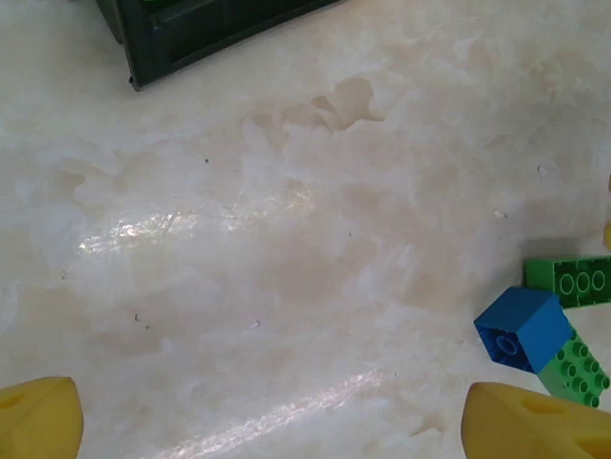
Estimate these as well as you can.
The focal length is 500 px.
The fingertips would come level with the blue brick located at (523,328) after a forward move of 159 millimeters.
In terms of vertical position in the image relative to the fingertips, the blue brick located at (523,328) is further up.
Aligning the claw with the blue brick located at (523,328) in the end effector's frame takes 144 millimeters to the right and 105 millimeters down.
